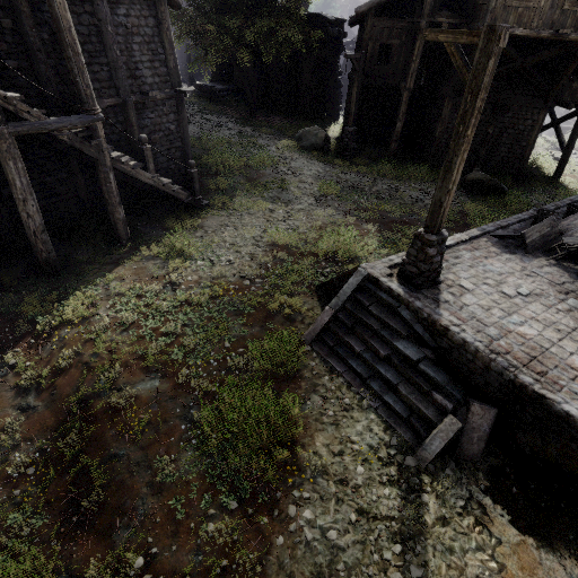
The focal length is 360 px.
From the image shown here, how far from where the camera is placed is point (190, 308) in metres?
9.58

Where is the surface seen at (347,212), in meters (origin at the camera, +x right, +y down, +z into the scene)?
(2.50, -3.20, 15.47)

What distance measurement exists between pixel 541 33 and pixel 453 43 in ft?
45.5

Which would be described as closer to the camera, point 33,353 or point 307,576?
point 307,576

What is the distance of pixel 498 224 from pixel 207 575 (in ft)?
38.5

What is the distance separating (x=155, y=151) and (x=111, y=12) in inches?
167

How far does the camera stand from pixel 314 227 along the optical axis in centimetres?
1395

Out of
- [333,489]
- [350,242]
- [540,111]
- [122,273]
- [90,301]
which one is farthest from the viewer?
[540,111]

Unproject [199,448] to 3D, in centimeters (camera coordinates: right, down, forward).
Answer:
(-161, 289, 643)

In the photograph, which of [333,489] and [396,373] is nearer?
[333,489]

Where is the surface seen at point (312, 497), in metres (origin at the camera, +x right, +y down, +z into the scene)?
(0.39, 3.46, 5.78)

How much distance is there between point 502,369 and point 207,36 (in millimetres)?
24145

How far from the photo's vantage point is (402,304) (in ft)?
25.8

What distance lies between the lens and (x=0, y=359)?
835 cm

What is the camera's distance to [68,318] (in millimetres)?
9096

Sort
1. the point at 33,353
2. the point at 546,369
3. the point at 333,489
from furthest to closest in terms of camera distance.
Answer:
the point at 33,353, the point at 546,369, the point at 333,489

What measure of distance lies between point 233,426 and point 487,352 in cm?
478

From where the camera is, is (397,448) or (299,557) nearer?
(299,557)

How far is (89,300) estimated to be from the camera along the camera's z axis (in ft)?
32.1

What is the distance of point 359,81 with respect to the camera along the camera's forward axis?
20.0 meters

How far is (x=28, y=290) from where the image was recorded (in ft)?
33.1

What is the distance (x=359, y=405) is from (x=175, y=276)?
6456mm

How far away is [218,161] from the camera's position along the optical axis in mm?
17646
